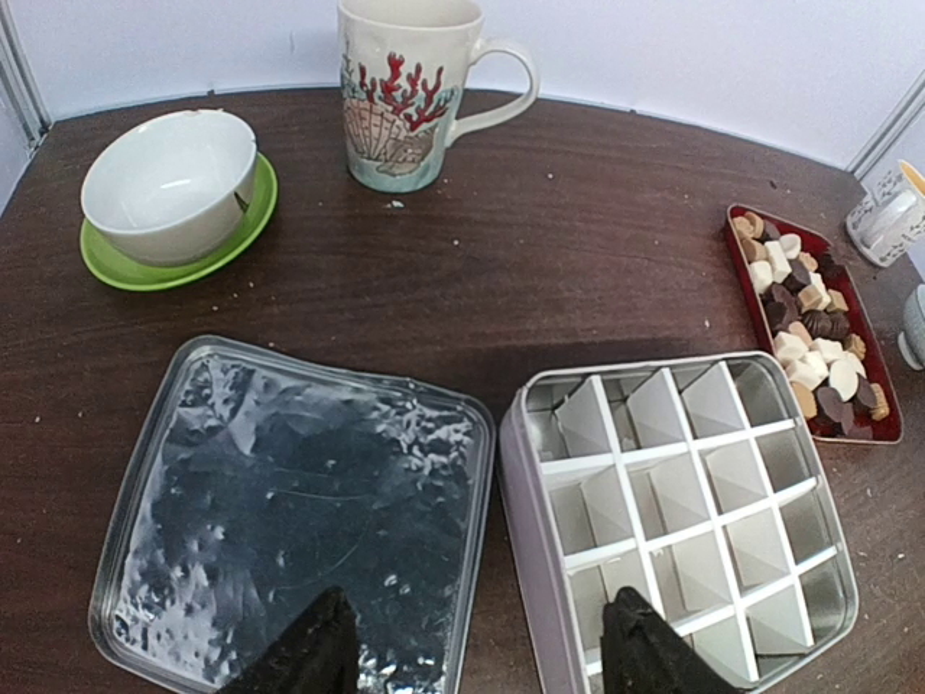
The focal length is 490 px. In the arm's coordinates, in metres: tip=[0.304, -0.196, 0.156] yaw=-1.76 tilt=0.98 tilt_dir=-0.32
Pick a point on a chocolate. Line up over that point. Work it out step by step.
Chocolate: pixel (817, 321)
Spot straight below the gripper: (421, 621)
Gap right in the picture ≈ 0.329 m
Gap up in the picture ≈ 0.216 m
Picture right, in the arm's axes = (cos(yaw), sin(yaw)) = (cos(-1.76), sin(-1.76)) = (-0.188, -0.982)
Picture up, in the arm's axes = (-sin(yaw), cos(yaw)) = (0.982, -0.188)
Move = gap right * picture right + gap up * picture up = 0.329 * (-0.188, -0.982) + 0.216 * (0.982, -0.188) = (0.150, -0.364) m
New position = tip + move = (0.304, -0.196) + (0.150, -0.364) = (0.454, -0.560) m
Length of the move = sqrt(0.150^2 + (-0.364)^2) = 0.394 m
Lined up before moving (within 0.02 m)? 0.394 >= 0.02, so no
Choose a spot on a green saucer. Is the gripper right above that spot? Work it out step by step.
Green saucer: pixel (113, 268)
Spot straight below the gripper: (421, 621)
Gap right in the picture ≈ -0.221 m
Gap up in the picture ≈ 0.181 m
Picture right, in the arm's axes = (cos(yaw), sin(yaw)) = (cos(-1.76), sin(-1.76)) = (-0.188, -0.982)
Picture up, in the arm's axes = (-sin(yaw), cos(yaw)) = (0.982, -0.188)
Move = gap right * picture right + gap up * picture up = -0.221 * (-0.188, -0.982) + 0.181 * (0.982, -0.188) = (0.219, 0.183) m
New position = tip + move = (0.304, -0.196) + (0.219, 0.183) = (0.523, -0.013) m
Length of the move = sqrt(0.219^2 + 0.183^2) = 0.285 m
Lined up (within 0.02 m)? 0.285 >= 0.02, so no
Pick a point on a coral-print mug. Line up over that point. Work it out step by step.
Coral-print mug: pixel (409, 51)
Spot straight below the gripper: (421, 621)
Gap right in the picture ≈ -0.039 m
Gap up in the picture ≈ 0.274 m
Picture right, in the arm's axes = (cos(yaw), sin(yaw)) = (cos(-1.76), sin(-1.76)) = (-0.188, -0.982)
Picture up, in the arm's axes = (-sin(yaw), cos(yaw)) = (0.982, -0.188)
Move = gap right * picture right + gap up * picture up = -0.039 * (-0.188, -0.982) + 0.274 * (0.982, -0.188) = (0.276, -0.013) m
New position = tip + move = (0.304, -0.196) + (0.276, -0.013) = (0.580, -0.209) m
Length of the move = sqrt(0.276^2 + (-0.013)^2) = 0.276 m
Lined up before moving (within 0.02 m)? 0.276 >= 0.02, so no
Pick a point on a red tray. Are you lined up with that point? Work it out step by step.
Red tray: pixel (888, 430)
Spot straight below the gripper: (421, 621)
Gap right in the picture ≈ 0.407 m
Gap up in the picture ≈ 0.120 m
Picture right, in the arm's axes = (cos(yaw), sin(yaw)) = (cos(-1.76), sin(-1.76)) = (-0.188, -0.982)
Picture up, in the arm's axes = (-sin(yaw), cos(yaw)) = (0.982, -0.188)
Move = gap right * picture right + gap up * picture up = 0.407 * (-0.188, -0.982) + 0.120 * (0.982, -0.188) = (0.041, -0.422) m
New position = tip + move = (0.304, -0.196) + (0.041, -0.422) = (0.345, -0.618) m
Length of the move = sqrt(0.041^2 + (-0.422)^2) = 0.424 m
Lined up (within 0.02 m)? 0.424 >= 0.02, so no
